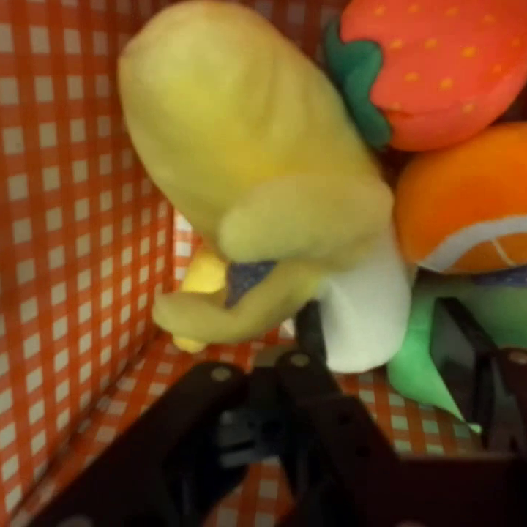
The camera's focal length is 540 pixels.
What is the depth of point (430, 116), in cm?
13.0
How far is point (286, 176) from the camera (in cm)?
12.6
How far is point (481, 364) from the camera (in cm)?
13.2
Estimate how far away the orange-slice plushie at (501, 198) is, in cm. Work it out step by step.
Physical size ≈ 3.8 cm
Edge pixels: (487, 129), (516, 266)
Size in the image = sqrt((516 - 487)^2 + (266 - 129)^2) = 140 px
Depth = focal length * physical size / size in the image = 540 * 3.8 / 140 = 14.7 cm
